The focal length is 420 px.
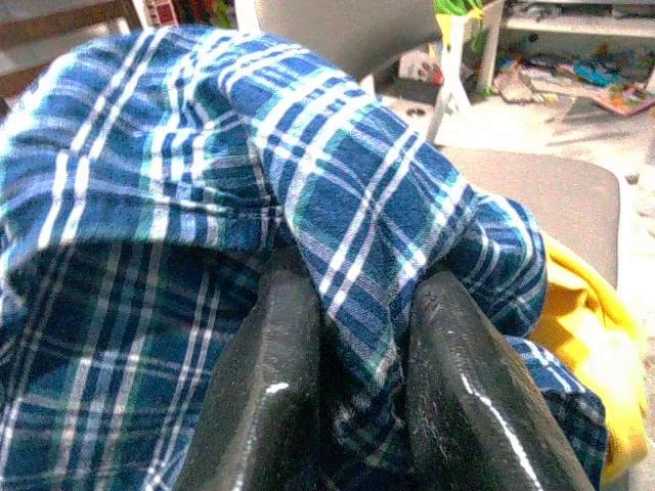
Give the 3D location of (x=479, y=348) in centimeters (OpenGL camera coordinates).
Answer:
(2.3, -1.6, -6.3)

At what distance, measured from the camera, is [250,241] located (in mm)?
92

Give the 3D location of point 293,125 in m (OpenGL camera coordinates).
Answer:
(-0.007, 0.024, -0.081)

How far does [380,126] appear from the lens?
8.5cm

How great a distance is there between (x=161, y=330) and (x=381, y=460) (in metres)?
0.055

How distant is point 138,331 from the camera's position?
9.3 centimetres

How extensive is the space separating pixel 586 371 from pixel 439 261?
105 mm

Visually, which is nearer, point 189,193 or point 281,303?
point 281,303

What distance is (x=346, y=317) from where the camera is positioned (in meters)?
0.073

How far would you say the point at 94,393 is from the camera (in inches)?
3.51

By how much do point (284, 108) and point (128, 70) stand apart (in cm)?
5.4

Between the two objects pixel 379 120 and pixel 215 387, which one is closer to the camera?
pixel 215 387

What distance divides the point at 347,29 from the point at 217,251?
521 millimetres

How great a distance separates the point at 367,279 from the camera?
0.246 ft

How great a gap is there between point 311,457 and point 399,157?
5.6 cm

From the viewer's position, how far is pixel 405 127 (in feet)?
0.297

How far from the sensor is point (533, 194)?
62.6 cm

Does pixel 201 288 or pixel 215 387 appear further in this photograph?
pixel 201 288

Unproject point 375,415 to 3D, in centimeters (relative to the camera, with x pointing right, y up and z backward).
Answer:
(0.8, -3.0, -7.4)

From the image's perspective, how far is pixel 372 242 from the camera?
77 mm
